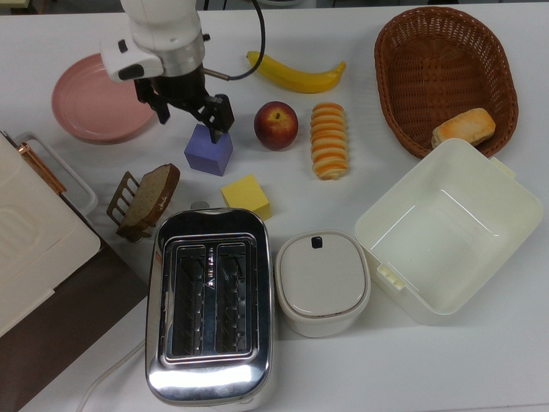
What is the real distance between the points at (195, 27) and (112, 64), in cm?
11.3
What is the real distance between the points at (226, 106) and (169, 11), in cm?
19.5
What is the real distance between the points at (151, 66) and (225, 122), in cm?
16.0
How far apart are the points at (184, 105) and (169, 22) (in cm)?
17.2
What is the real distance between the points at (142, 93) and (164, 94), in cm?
8.8
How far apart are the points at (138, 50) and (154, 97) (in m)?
0.168
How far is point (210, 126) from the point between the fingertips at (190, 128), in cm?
6.9
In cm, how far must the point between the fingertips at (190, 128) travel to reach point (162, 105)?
7.1
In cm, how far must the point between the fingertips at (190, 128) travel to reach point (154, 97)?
7.4
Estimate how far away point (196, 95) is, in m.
0.744
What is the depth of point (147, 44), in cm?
63.0
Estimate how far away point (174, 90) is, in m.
0.710
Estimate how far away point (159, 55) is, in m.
0.643
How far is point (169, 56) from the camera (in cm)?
64.5
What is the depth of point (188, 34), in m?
0.635
